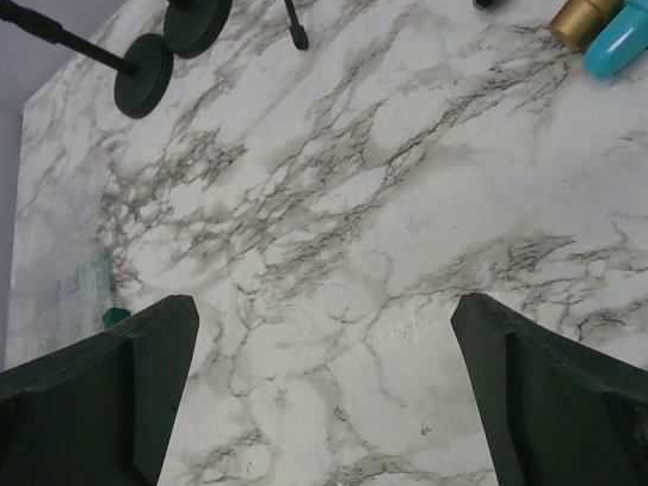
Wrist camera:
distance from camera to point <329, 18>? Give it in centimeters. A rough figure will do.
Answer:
Its depth is about 43 centimeters.
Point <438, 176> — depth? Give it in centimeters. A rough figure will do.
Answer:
Somewhere near 33 centimeters.
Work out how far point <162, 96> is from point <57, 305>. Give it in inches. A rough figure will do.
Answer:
I'd say 12 inches.
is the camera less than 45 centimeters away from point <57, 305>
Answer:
no
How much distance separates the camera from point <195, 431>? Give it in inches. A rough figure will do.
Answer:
About 17 inches from the camera.
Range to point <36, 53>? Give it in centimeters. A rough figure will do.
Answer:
Roughly 77 centimeters.
